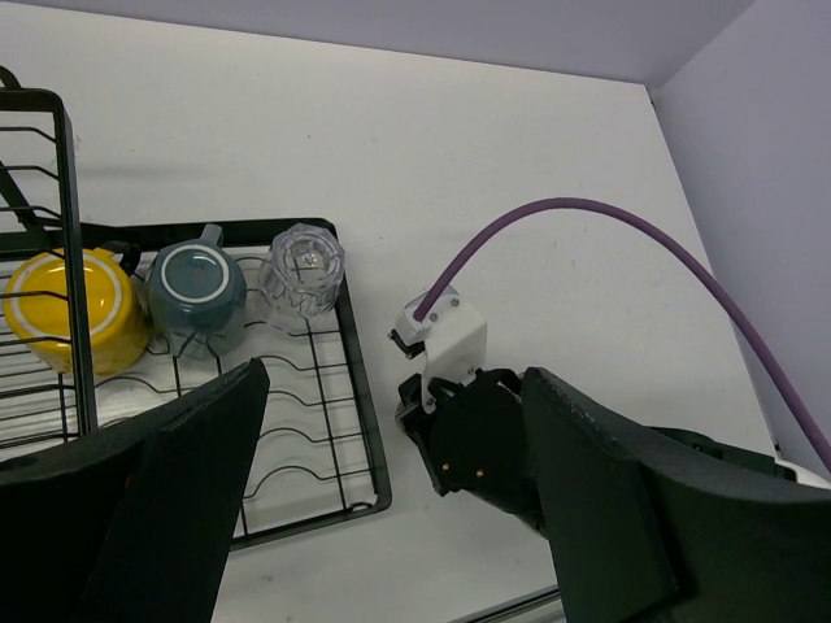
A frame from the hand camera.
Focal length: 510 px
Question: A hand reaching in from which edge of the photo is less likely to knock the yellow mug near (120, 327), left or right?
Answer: right

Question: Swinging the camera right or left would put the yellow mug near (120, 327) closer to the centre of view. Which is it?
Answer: left

